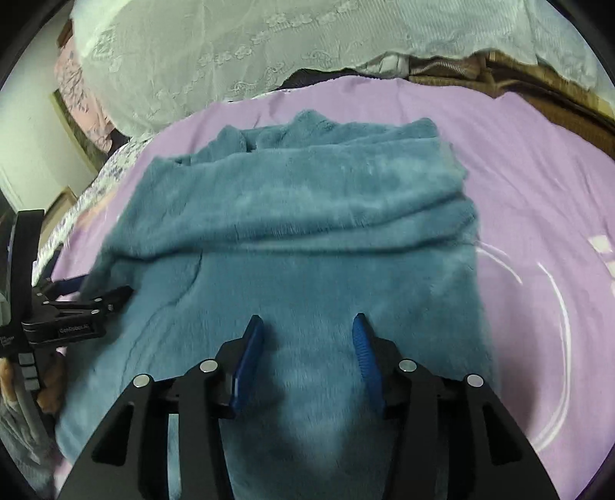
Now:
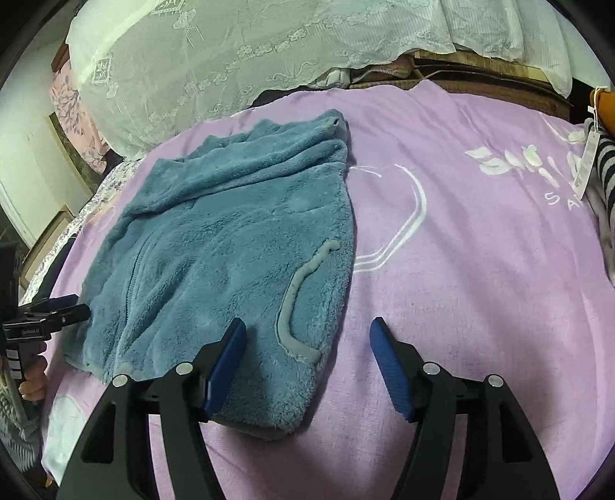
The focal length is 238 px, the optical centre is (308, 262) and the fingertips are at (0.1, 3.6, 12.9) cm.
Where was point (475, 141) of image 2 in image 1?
[595, 226]
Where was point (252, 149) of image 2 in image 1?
[299, 166]
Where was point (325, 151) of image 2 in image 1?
[455, 225]
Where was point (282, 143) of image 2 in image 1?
[358, 172]
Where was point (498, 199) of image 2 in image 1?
out of view
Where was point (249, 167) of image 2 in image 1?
[306, 224]
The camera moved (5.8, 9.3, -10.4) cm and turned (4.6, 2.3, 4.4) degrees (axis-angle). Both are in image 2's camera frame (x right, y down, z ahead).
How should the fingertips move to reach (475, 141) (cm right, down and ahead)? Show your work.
In image 1: (595, 226)
Lens distortion: too large to triangulate
Depth ≈ 19.8 cm
Right of the camera ≈ 19.3 cm
Down from the camera ≈ -13.9 cm
Offset = (right, down, depth) - fingertips = (19.3, -13.9, 19.8) - (0.1, 3.6, 12.9) = (19.2, -17.5, 6.9) cm
Between the fingers? no
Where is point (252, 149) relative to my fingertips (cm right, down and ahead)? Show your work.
In image 1: (299, 166)
Lens distortion: too large to triangulate
Depth ≈ 28.9 cm
Right of the camera ≈ -7.6 cm
Down from the camera ≈ -15.3 cm
Offset = (right, down, depth) - fingertips = (-7.6, -15.3, 28.9) - (0.1, 3.6, 12.9) = (-7.7, -18.9, 16.0) cm
Between the fingers? no
